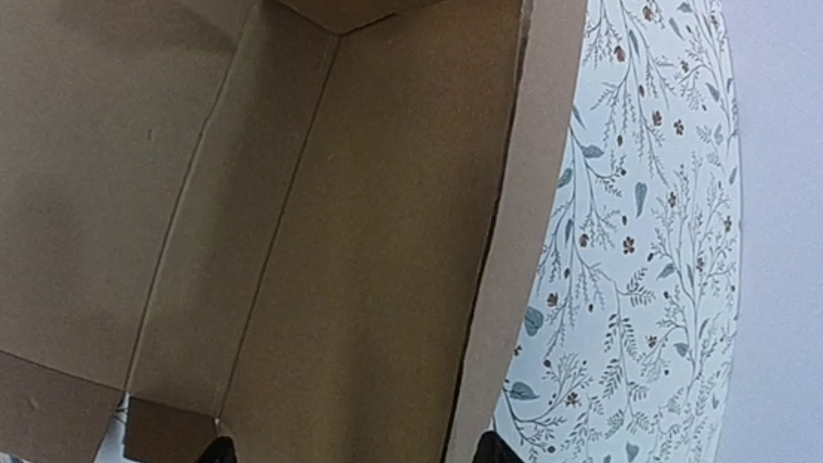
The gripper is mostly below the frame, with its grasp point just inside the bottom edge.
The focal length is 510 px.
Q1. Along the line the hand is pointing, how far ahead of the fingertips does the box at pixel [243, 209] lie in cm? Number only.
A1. 19.9

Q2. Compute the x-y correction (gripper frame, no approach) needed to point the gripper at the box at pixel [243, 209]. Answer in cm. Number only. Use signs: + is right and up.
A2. -6.2, -4.1

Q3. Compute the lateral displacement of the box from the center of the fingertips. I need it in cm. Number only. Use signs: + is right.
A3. -6.2

